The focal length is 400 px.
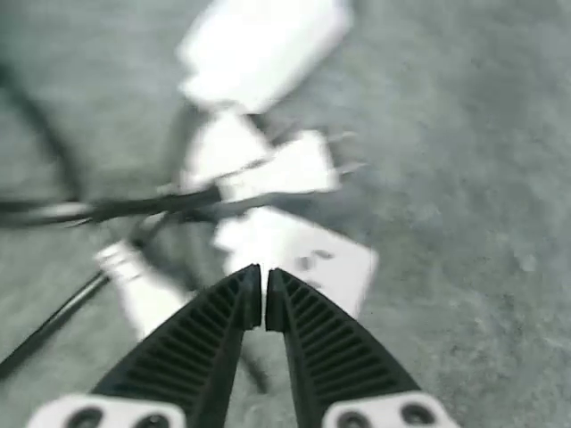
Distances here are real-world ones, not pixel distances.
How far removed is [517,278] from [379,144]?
8.9cm

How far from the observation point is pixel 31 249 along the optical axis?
0.15 m

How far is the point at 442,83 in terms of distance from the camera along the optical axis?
6.39 inches

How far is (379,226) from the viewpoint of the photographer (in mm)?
169

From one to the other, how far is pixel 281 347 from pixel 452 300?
3.09 inches

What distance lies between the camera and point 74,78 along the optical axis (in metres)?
0.15

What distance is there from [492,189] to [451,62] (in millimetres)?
56

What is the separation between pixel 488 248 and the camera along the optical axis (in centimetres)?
17.7

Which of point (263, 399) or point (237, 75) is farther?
point (263, 399)

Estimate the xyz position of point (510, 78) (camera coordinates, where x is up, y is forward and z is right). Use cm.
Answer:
(5.6, 16.5, 8.9)

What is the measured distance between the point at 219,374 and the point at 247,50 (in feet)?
0.31

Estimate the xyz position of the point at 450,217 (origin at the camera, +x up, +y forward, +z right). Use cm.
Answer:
(-0.1, 17.2, 6.7)

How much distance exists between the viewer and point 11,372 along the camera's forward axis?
0.16 meters

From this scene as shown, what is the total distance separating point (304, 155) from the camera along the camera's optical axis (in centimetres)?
14.8

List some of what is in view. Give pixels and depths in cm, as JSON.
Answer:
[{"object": "two-prong plug", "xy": [290, 164], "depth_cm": 14.7}]

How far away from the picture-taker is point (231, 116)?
0.14 metres

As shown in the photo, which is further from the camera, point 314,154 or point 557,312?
point 557,312

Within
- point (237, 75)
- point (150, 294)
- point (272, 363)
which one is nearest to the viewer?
point (237, 75)
